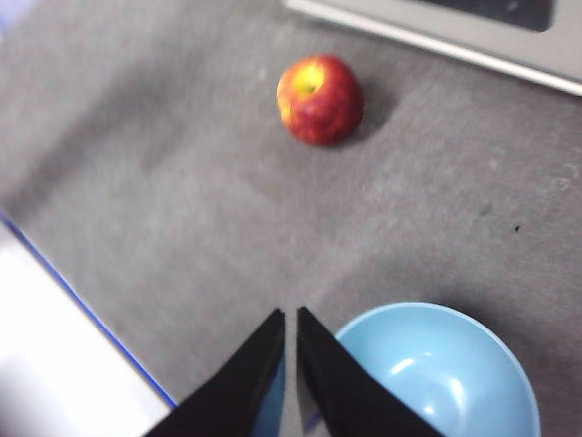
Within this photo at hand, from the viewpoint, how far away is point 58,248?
46.3cm

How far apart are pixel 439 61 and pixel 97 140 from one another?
374mm

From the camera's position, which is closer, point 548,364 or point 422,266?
point 548,364

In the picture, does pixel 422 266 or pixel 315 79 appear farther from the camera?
pixel 315 79

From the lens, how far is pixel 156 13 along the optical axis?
0.573 m

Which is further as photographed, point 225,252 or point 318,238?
point 225,252

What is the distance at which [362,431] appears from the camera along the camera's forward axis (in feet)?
0.225

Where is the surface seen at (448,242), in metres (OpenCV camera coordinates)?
(0.116, 0.018, 0.333)

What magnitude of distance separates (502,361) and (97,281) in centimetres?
34.9

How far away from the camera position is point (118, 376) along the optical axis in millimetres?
379

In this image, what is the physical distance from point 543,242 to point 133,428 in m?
0.336

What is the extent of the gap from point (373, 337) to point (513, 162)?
0.566ft

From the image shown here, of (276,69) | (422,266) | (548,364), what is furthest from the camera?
(276,69)

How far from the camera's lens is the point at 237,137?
0.443 m

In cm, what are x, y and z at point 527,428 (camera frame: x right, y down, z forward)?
(12.3, 10.9, 23.5)

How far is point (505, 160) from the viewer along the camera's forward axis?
343 mm

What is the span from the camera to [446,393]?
0.966 feet

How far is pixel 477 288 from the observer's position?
31.4 cm

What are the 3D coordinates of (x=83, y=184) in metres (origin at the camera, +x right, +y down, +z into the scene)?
(-0.227, -0.037, 0.489)

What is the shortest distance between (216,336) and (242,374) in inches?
11.45

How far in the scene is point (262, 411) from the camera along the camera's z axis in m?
0.083

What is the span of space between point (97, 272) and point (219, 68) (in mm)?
250

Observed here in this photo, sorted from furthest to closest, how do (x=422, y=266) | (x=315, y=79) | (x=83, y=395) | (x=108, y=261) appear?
(x=108, y=261) → (x=83, y=395) → (x=315, y=79) → (x=422, y=266)
